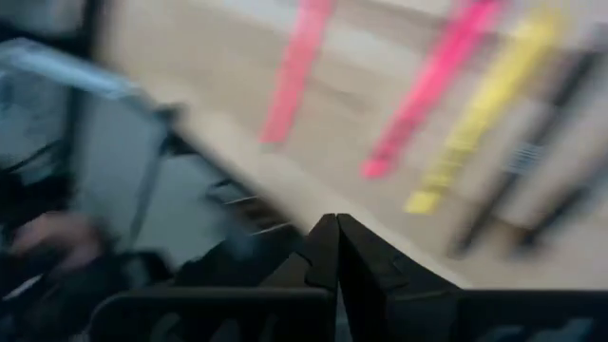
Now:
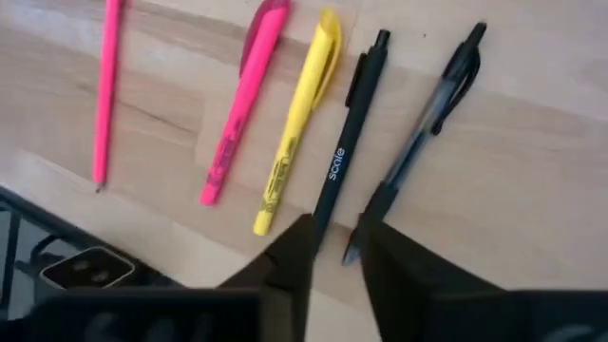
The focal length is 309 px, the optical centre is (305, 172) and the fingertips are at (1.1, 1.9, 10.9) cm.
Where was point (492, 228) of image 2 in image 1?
out of view
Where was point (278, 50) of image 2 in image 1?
[480, 43]
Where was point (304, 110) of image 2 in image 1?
[499, 102]
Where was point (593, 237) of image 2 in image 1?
out of view
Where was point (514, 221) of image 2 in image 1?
out of view
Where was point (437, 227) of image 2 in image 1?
out of view
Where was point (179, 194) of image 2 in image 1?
[341, 163]
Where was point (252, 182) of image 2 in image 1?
[420, 163]
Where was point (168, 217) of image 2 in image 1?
[323, 183]
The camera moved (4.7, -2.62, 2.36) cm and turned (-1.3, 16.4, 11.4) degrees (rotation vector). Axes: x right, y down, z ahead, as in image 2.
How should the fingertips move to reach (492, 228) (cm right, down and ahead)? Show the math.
Match in image 1: out of view, so can't triangulate
Depth ≈ 16.1 cm
Right of the camera ≈ 9.9 cm
Down from the camera ≈ 2.9 cm
From the fingertips = (right, down, depth) − fingertips = (9.9, 2.9, 16.1) − (1.1, 1.9, 10.9) = (8.8, 1.0, 5.2) cm
Between the fingers? no
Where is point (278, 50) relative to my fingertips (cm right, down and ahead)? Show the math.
Match in image 1: (480, 43)
Lens distortion: small
With the camera's turn undone = (480, 43) rotated by (1.3, -16.4, -11.4) degrees = (353, 27)
Parallax in x = 353 − 278 = 75 px
Pixels from centre = 353 − 305 = 48 px
Depth = (focal length × move right − pixels from centre × move ahead) ÷ parallax = (309 × 4.7 − 48 × 2.36) ÷ 75 = (1452.3 − 113.28) ÷ 75 = 1339.02 ÷ 75 = 17.9 cm
Right of the camera = (x − centre x) × depth ÷ focal length = (278 − 305) × 17.9 ÷ 309 = -1.6 cm
Down from the camera = (y − centre y) × depth ÷ focal length = (50 − 172) × 17.9 ÷ 309 = -7.1 cm
From the fingertips = (right, down, depth) − fingertips = (-1.6, -7.1, 17.9) − (1.1, 1.9, 10.9) = (-2.7, -9.0, 7.0) cm
Between the fingers? no
